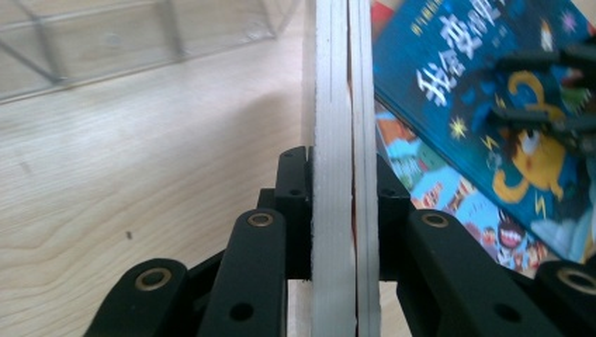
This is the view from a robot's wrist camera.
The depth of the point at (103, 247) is 8 inches.
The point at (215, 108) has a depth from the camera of 9 inches.
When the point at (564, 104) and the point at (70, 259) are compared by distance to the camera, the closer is the point at (70, 259).
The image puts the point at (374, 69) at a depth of 9 inches.
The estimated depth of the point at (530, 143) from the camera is 11 inches.
